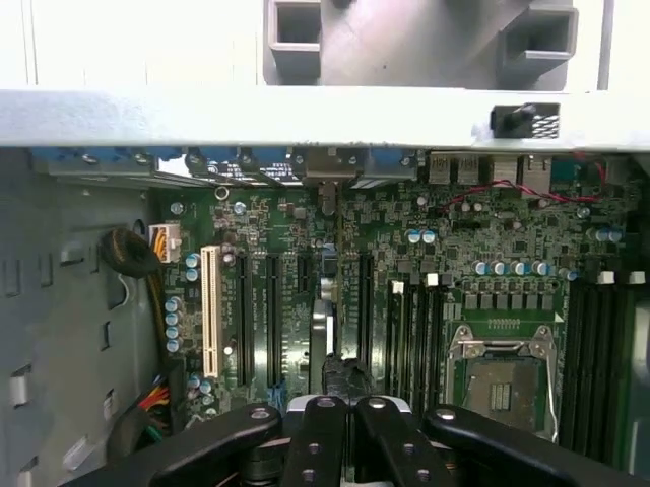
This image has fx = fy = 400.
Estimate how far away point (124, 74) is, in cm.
27.7
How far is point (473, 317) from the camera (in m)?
0.27
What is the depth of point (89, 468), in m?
0.20
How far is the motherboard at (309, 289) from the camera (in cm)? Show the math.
Physical size ≈ 27.6 cm
Edge pixels: (166, 285), (571, 299)
Size in pixels = √((571 − 166)² + (299 − 285)²) = 405 px
Depth = focal length × physical size / size in pixels = 400 × 27.6 / 405 = 27.3 cm
